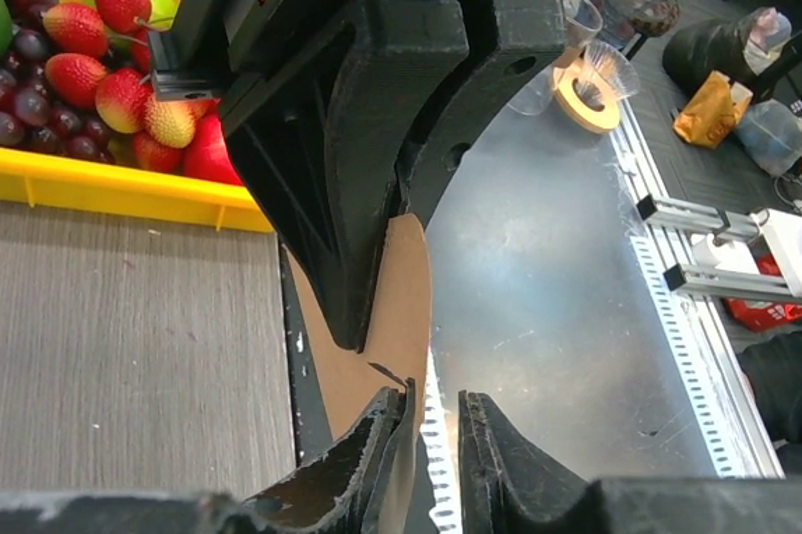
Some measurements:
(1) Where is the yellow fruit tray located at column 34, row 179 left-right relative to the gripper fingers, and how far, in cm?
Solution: left 27.0
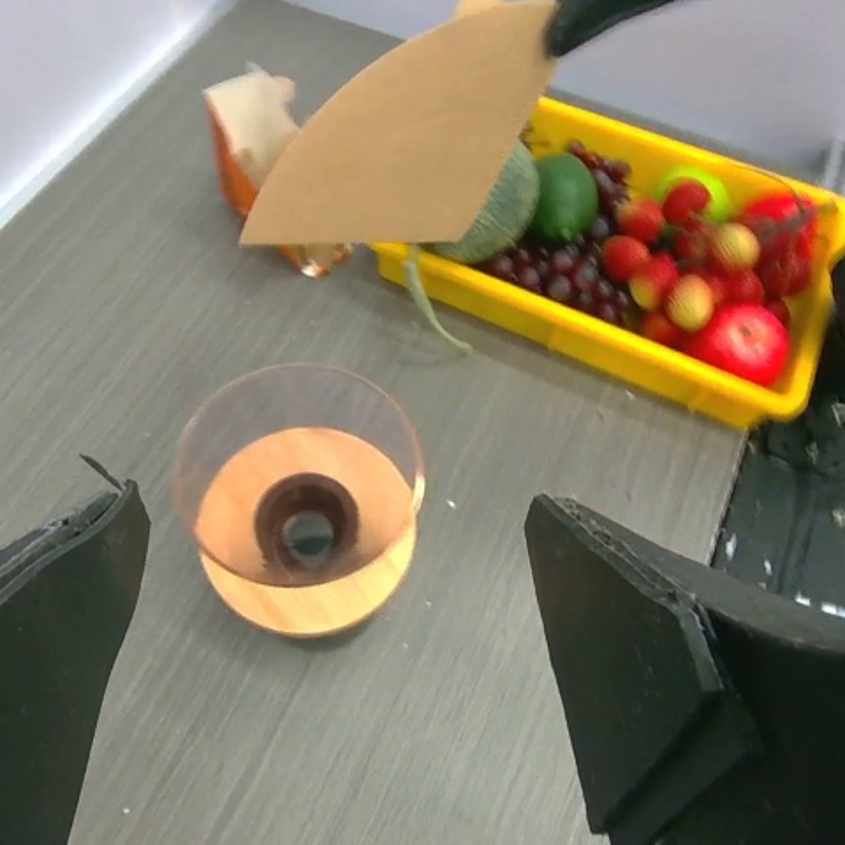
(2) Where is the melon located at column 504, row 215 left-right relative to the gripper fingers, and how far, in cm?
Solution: right 12.4
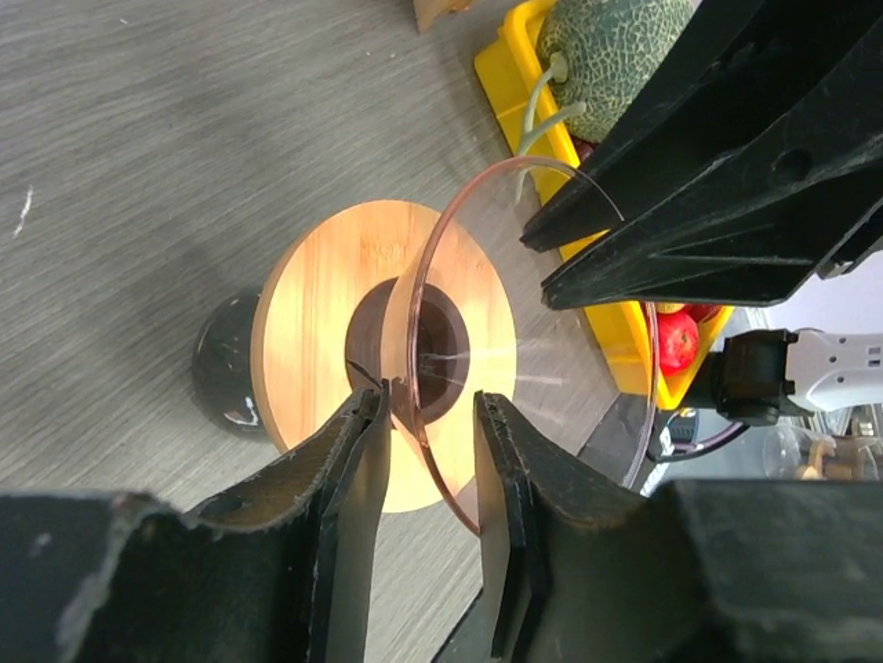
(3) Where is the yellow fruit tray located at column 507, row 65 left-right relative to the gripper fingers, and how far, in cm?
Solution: right 5.6
